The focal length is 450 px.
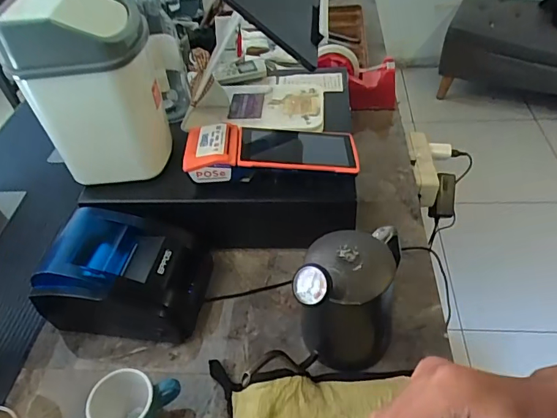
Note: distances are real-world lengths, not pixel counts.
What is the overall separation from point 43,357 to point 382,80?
698mm

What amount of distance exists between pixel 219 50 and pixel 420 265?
0.491m

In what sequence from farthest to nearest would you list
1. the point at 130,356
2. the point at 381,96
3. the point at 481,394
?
the point at 381,96 > the point at 130,356 > the point at 481,394

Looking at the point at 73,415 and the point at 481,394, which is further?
the point at 73,415

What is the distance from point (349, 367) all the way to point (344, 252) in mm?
145

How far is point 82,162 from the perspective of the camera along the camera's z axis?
1.816ft

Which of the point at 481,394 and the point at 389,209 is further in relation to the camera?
the point at 389,209

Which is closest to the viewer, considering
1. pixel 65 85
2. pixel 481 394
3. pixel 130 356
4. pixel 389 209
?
pixel 481 394

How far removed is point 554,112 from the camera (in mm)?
2197

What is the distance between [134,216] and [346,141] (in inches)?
11.45

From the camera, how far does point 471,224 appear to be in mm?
1979

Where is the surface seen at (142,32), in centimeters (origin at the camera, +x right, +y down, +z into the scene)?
(-16.2, -21.0, 53.4)

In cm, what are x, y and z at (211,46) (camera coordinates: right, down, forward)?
(-11.7, -28.3, 78.4)

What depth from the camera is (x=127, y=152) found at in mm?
547

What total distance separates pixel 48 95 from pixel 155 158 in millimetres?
140

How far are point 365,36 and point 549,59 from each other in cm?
161.5

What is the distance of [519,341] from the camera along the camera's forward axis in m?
1.479

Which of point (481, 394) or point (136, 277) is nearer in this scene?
point (481, 394)

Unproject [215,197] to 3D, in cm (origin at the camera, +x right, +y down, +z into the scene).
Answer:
(-8.0, -1.5, 56.7)

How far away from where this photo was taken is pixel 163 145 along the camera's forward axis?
58.8cm

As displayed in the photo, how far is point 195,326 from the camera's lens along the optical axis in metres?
0.553

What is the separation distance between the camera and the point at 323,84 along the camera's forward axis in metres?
0.723

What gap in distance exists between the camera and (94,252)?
0.564m
